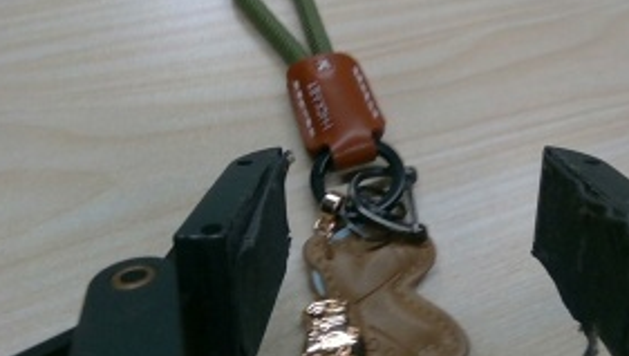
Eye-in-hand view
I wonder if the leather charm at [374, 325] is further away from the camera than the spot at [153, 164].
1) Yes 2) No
2) No
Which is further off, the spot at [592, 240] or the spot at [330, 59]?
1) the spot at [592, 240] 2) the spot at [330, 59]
2) the spot at [330, 59]
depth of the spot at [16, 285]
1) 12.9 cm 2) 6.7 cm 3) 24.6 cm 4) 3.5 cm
1) 12.9 cm
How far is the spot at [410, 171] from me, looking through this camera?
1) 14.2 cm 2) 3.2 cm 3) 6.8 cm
1) 14.2 cm
